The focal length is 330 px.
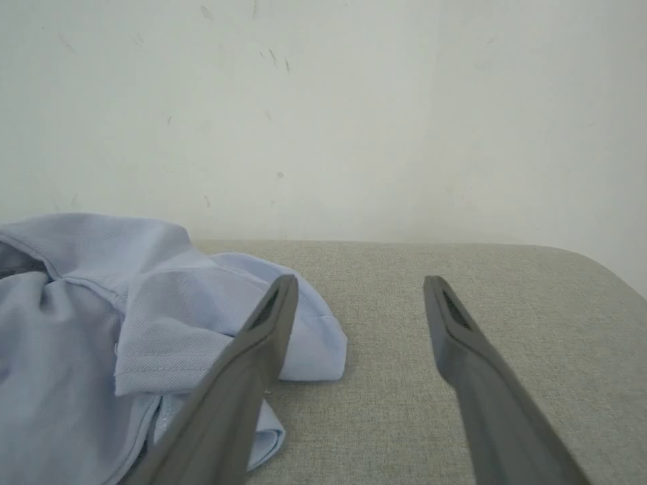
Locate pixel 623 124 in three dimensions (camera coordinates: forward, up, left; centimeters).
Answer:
(43.1, 17.5, -43.9)

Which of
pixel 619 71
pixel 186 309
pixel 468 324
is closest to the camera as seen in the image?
pixel 468 324

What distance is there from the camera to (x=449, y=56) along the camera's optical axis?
1.372ft

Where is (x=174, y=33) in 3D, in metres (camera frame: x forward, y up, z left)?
(0.446, 0.272, 0.193)

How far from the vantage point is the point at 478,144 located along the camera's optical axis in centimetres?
47.3

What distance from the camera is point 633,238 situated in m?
0.52

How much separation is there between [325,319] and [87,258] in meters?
0.16

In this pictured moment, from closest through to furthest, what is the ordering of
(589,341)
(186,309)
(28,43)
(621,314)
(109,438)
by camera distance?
(109,438), (186,309), (589,341), (621,314), (28,43)

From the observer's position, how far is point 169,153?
0.53 m

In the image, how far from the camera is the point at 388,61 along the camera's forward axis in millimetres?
431

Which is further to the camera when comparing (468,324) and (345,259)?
(345,259)

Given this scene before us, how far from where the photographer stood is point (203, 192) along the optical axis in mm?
563

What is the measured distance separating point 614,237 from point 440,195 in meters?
0.33

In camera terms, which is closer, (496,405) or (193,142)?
(496,405)

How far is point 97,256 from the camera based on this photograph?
23.5 cm

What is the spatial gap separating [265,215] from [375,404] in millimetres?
413

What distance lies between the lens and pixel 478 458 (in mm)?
61

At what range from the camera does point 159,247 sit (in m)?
0.23

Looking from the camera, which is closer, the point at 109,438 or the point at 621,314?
the point at 109,438

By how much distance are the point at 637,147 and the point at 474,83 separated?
0.931ft

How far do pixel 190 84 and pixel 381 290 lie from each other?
0.39 metres

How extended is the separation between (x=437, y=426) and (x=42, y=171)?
0.68m

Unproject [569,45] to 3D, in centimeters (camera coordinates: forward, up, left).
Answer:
(39.2, 26.0, -32.0)
